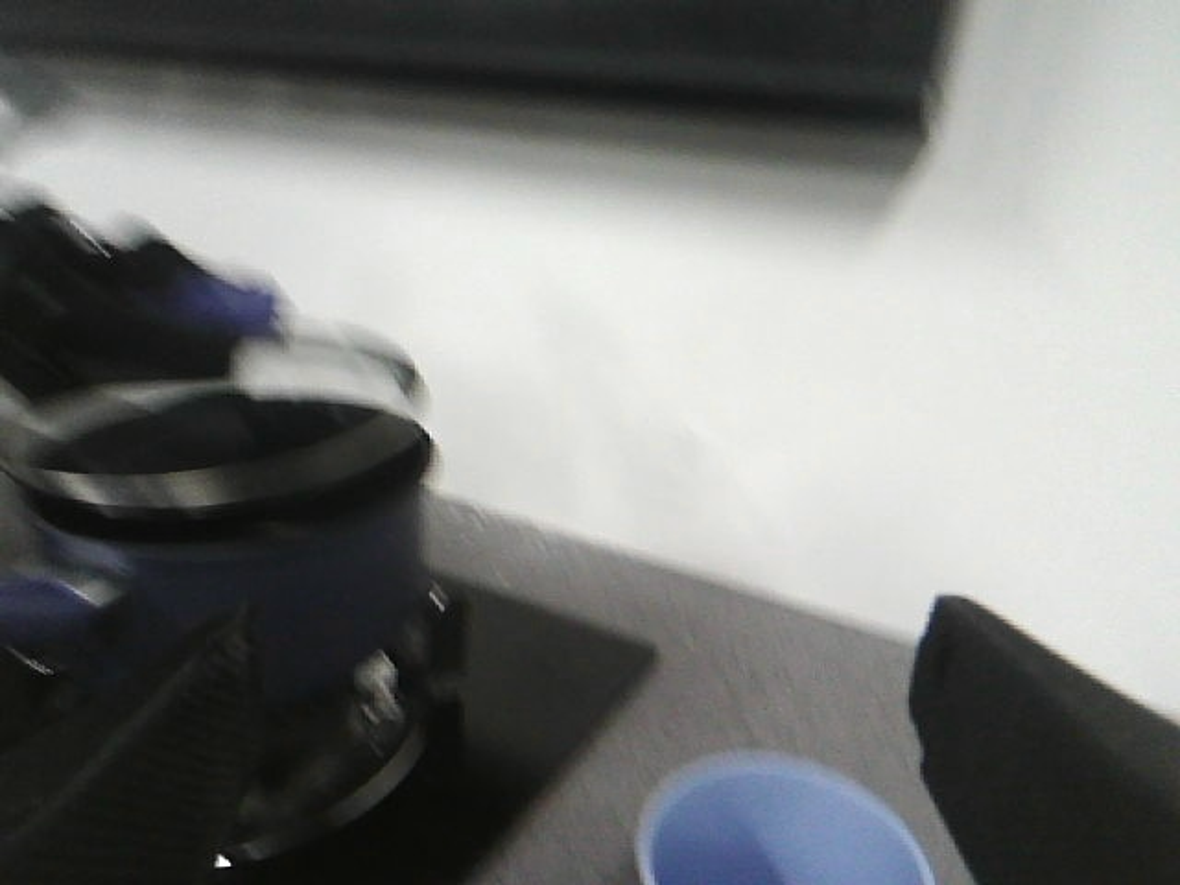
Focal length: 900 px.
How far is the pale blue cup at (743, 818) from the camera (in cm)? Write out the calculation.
True size ≈ 8.2 cm
Edge pixels: (640, 818), (900, 818)
Size in the image = 900 − 640 = 260 px
Distance = focal length × true size ÷ size in the image = 900 × 8.2 ÷ 260 = 28.4 cm
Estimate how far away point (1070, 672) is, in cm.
9.3
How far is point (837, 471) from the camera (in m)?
0.556
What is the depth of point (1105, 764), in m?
0.079
